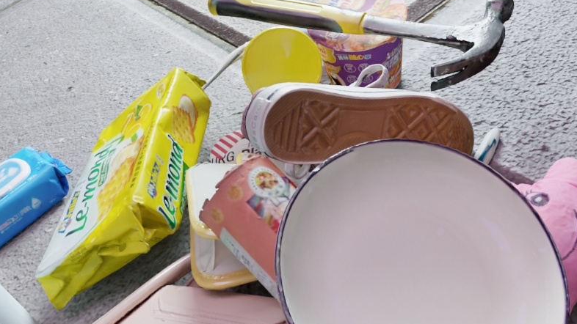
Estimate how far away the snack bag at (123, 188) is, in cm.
69.9
